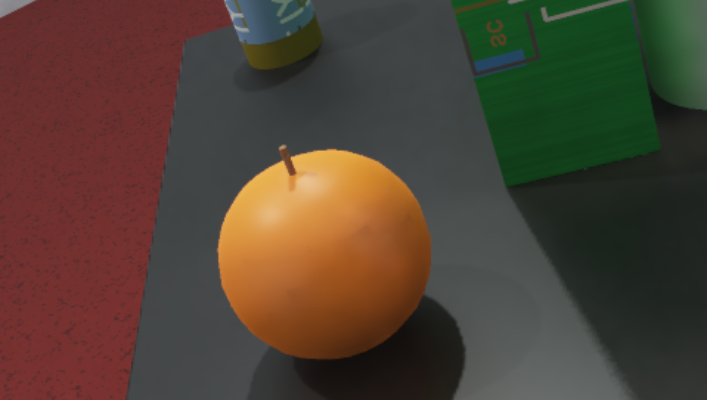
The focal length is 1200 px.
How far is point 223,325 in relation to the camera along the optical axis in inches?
17.58

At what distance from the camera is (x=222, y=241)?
0.392 m

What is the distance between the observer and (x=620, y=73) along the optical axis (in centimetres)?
43.5

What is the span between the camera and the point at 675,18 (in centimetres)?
45.0

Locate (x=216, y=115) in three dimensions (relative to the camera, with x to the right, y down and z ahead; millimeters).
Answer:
(-69, -42, 601)

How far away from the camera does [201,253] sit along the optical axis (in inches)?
19.48

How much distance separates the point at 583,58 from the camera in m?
0.433

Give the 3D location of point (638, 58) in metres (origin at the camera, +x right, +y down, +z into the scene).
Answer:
(0.102, -0.051, 0.432)

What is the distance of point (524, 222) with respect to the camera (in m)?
0.442

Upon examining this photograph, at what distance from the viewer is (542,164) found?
45.7cm

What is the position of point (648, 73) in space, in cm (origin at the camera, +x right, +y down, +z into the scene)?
(12.1, -5.2, 49.3)

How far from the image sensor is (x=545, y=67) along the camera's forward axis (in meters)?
0.435
